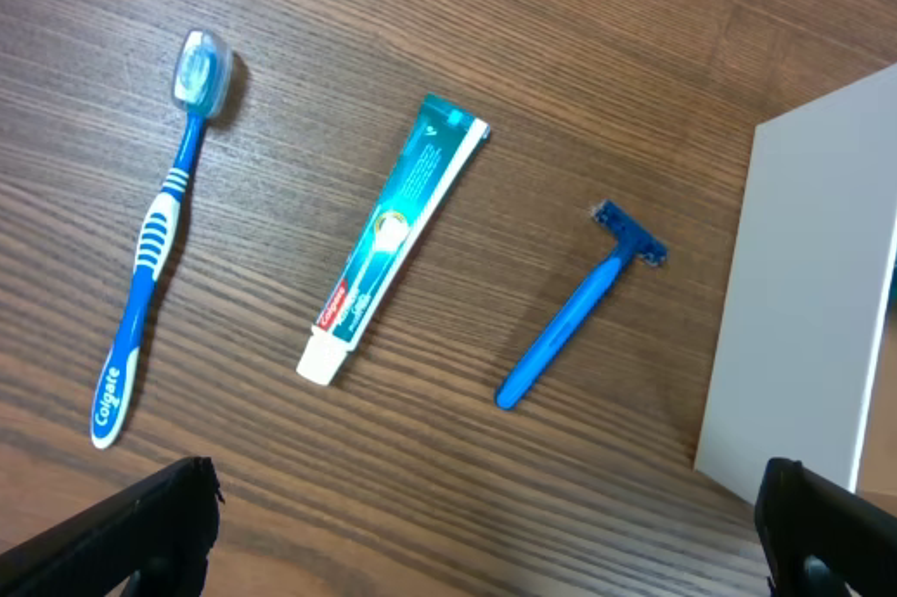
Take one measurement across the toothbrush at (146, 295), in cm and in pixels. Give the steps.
Real span ≈ 18.3 cm
Edges: (110, 444), (212, 34)
Span in the image = √((212 - 110)² + (444 - 34)²) = 422 px
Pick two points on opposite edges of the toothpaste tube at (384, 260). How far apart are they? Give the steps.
Real span ≈ 14.1 cm
Edges: (323, 383), (460, 110)
Span in the image = √((460 - 323)² + (383 - 110)²) = 305 px
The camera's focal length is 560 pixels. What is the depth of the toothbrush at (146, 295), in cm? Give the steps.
Depth = focal length · real span / span in the image = 560 · 18.3 / 422 = 24.3 cm
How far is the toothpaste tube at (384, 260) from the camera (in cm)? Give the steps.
Depth = focal length · real span / span in the image = 560 · 14.1 / 305 = 25.9 cm
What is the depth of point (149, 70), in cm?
25.1
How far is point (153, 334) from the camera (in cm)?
25.2
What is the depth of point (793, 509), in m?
0.084
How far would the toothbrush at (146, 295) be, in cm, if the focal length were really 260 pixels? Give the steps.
Depth = focal length · real span / span in the image = 260 · 18.3 / 422 = 11.3 cm
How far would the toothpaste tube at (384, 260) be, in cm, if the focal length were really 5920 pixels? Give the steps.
Depth = focal length · real span / span in the image = 5920 · 14.1 / 305 = 273.7 cm
